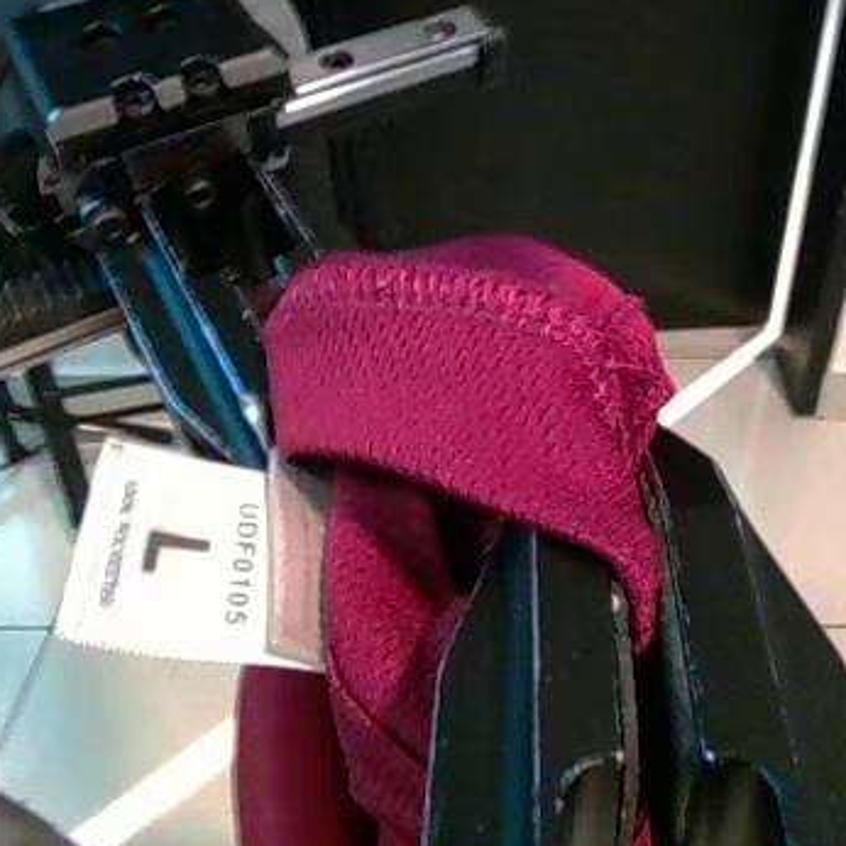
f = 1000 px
Does the white tag at pixel column 199, row 553 measure wider than 0.013 m across? Answer yes or no.
Yes.

Work out how far the white tag at pixel column 199, row 553 is from the camera's viewpoint. Use metres. No need to be exact.
Somewhere near 0.11 m.

Depth estimate for the red cloth at pixel column 487, row 375, please. Use metres. No need to be exact.
It's roughly 0.09 m from the lens.

